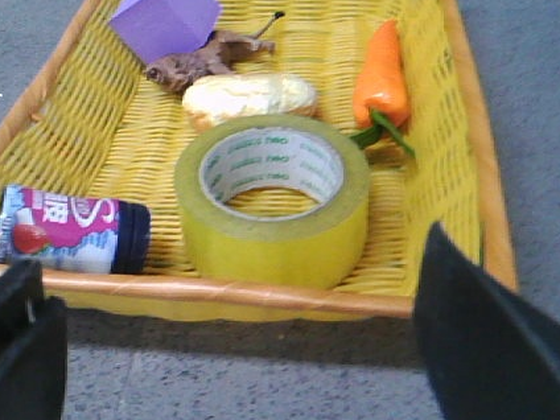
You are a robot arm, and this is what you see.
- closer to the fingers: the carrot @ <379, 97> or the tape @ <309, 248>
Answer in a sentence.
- Given the carrot @ <379, 97> and the tape @ <309, 248>, the closer one to the gripper is the tape.
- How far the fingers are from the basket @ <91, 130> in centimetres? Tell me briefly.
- Distance from the fingertips to the basket @ <91, 130>: 37.5 centimetres.
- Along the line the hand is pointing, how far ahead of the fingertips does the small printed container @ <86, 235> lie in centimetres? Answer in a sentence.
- For the fingertips to be even with the small printed container @ <86, 235>, the arm must advance 20.2 centimetres.
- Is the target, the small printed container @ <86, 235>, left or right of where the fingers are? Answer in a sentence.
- With the gripper as reference, the small printed container @ <86, 235> sits to the left.
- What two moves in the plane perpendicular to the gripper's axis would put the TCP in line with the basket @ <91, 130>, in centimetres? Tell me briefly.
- Go 10.1 centimetres to the left and 10.2 centimetres down.
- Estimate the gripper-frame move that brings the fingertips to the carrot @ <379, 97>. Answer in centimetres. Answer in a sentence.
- Move the gripper 10.3 centimetres to the right, 6.9 centimetres down and 32.6 centimetres forward.
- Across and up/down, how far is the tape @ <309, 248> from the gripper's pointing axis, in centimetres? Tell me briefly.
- Go 4.1 centimetres to the right and 10.8 centimetres down.
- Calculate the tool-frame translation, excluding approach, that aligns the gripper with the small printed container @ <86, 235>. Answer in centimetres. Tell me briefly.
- Move 7.6 centimetres to the left and 10.6 centimetres down.
